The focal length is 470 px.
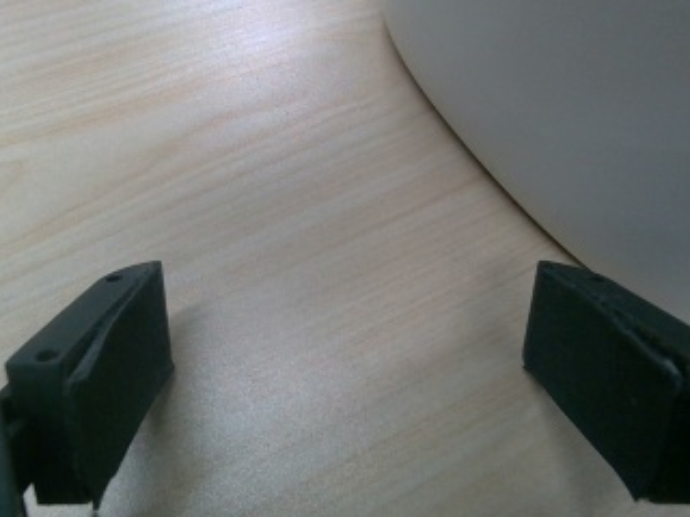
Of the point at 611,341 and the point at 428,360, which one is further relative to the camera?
the point at 428,360

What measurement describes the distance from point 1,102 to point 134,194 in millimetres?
58

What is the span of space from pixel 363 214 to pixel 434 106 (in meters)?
0.048

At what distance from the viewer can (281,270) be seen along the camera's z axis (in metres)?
0.117

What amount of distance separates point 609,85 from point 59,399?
0.372 ft

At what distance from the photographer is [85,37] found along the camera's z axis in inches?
5.93

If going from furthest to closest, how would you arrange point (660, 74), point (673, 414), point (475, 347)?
point (475, 347) → point (660, 74) → point (673, 414)

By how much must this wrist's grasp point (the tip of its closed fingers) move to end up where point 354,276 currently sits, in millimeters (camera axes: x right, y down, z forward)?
(3, -3, 5)

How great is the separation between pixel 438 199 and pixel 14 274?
11.2cm

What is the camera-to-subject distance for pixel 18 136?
0.128m

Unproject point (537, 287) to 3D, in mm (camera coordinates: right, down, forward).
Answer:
(36, 5, 92)

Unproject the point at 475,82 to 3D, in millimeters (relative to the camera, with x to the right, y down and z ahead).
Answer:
(35, -47, 129)

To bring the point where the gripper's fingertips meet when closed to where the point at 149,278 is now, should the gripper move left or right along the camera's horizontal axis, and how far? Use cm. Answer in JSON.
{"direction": "left", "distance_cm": 3.5}

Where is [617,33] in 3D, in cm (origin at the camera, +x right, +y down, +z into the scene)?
(5.2, -4.3, 9.3)

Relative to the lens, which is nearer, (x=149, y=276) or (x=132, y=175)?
(x=149, y=276)

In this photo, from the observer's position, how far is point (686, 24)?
8.5cm

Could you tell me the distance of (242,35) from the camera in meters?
0.157

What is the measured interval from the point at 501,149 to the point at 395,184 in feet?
0.096

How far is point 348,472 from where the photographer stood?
9.7 cm

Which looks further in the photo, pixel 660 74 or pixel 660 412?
pixel 660 74

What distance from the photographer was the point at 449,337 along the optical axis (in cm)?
11.4

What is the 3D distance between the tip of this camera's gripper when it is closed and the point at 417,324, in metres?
0.020

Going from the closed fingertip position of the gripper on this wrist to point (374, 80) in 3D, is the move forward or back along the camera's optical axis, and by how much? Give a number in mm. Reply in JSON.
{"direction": "forward", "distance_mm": 38}

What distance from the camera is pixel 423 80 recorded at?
147 millimetres

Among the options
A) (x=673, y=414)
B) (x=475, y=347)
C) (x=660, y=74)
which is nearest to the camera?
(x=673, y=414)

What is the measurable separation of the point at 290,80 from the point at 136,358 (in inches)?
4.14

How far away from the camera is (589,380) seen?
79 mm
